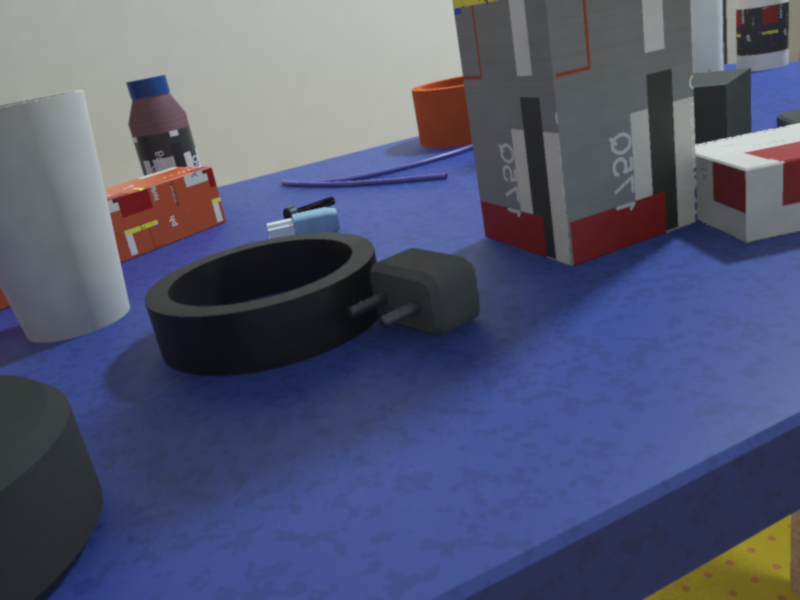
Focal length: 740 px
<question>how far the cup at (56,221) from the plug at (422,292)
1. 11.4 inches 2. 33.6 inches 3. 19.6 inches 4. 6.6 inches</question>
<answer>4. 6.6 inches</answer>
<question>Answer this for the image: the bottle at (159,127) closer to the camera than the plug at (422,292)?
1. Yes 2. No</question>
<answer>2. No</answer>
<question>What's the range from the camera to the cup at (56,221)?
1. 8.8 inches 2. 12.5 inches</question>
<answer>2. 12.5 inches</answer>
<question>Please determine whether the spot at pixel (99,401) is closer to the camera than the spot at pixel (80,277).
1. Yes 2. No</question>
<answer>1. Yes</answer>
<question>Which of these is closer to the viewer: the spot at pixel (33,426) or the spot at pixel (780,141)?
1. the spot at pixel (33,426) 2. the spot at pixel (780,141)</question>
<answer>1. the spot at pixel (33,426)</answer>
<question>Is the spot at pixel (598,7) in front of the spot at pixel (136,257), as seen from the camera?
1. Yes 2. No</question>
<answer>1. Yes</answer>
